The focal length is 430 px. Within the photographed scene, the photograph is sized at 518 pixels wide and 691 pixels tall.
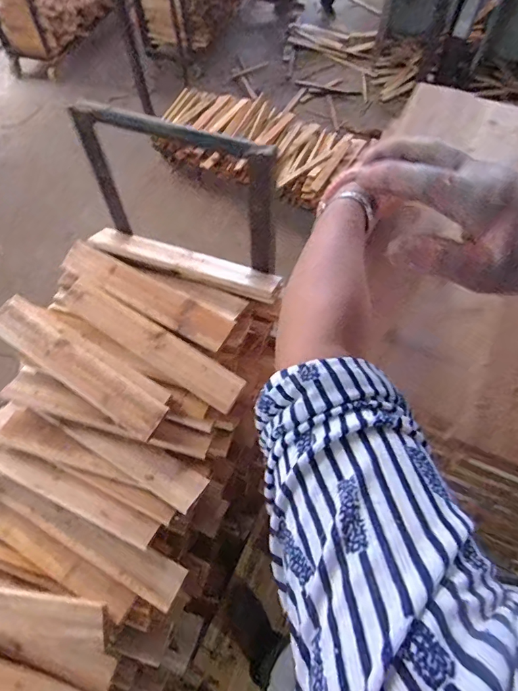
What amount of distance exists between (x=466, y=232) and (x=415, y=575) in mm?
217

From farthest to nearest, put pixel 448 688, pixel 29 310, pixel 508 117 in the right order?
pixel 29 310 > pixel 508 117 > pixel 448 688

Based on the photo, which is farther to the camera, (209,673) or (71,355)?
(209,673)

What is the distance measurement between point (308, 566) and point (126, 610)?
0.880 m

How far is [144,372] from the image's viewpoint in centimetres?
100.1

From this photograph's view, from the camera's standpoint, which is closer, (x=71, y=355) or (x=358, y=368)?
(x=358, y=368)

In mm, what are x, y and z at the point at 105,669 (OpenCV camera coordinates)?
(-309, 652, 866)

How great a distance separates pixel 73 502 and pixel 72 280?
562 mm

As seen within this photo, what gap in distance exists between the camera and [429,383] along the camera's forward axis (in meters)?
0.399

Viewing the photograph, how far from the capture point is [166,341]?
100.9cm

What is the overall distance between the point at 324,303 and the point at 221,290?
0.789m

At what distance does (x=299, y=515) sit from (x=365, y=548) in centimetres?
4.0

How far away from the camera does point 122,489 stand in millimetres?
942

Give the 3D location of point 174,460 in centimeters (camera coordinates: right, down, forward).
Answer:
(-19.2, 26.0, 97.3)

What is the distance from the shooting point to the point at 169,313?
40.23 inches

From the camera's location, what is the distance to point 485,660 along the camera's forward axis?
0.428 feet

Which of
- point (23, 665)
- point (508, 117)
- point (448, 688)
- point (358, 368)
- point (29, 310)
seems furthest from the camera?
point (29, 310)

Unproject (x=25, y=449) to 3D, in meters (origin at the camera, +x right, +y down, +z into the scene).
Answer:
(-0.539, 0.240, 0.992)

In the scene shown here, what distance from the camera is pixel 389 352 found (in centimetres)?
40.9

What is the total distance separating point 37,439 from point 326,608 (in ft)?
3.282

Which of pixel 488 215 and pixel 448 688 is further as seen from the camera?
pixel 488 215

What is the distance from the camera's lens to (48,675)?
900mm

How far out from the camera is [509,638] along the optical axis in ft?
0.448
